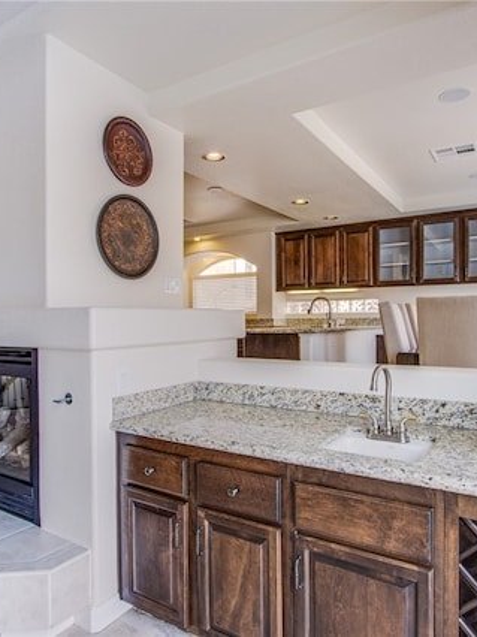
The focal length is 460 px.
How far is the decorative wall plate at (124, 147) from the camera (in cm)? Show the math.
Endpoints: (116, 116), (139, 186)
Real size ≈ 41.7 cm
Apparent size = √((139 − 116)² + (186 − 116)²) = 74 px
Distance from the camera = focal length × real size ÷ apparent size = 460 × 41.7 ÷ 74 = 259.2 cm
